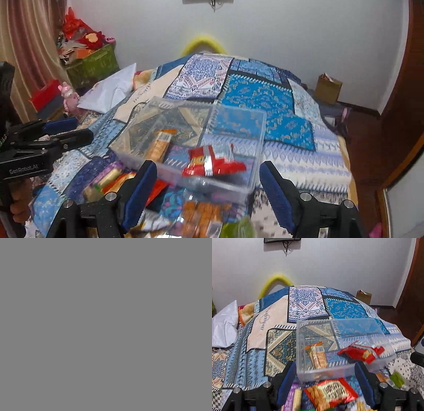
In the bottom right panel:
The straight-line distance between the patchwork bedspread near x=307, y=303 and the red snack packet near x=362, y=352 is 13.4 in.
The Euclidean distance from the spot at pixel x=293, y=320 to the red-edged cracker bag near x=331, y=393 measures 12.1 in.
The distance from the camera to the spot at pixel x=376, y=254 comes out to 47.6 in.
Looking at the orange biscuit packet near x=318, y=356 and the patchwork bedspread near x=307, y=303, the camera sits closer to the orange biscuit packet.
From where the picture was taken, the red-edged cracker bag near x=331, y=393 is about 7.9 in away.
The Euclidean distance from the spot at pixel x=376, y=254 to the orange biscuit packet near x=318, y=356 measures 64.5 in.
